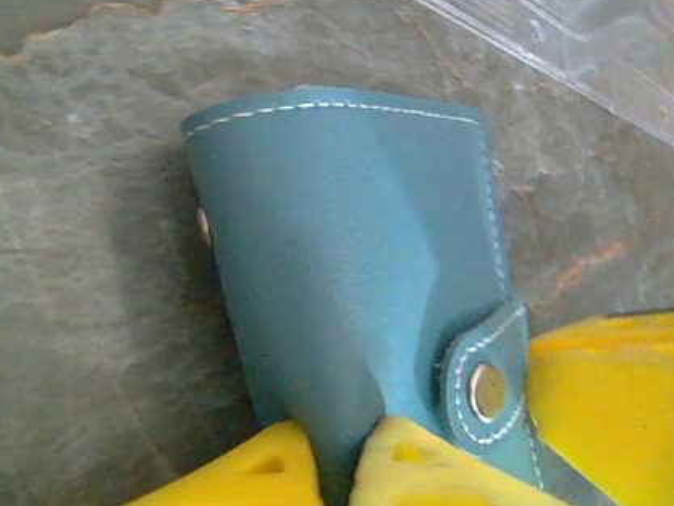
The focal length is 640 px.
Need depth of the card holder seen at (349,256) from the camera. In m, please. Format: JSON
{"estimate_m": 0.09}
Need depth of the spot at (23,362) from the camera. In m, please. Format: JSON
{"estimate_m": 0.08}
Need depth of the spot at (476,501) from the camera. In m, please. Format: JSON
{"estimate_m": 0.07}
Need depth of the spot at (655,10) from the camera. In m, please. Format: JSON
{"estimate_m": 0.23}
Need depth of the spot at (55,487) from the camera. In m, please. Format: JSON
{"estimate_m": 0.08}
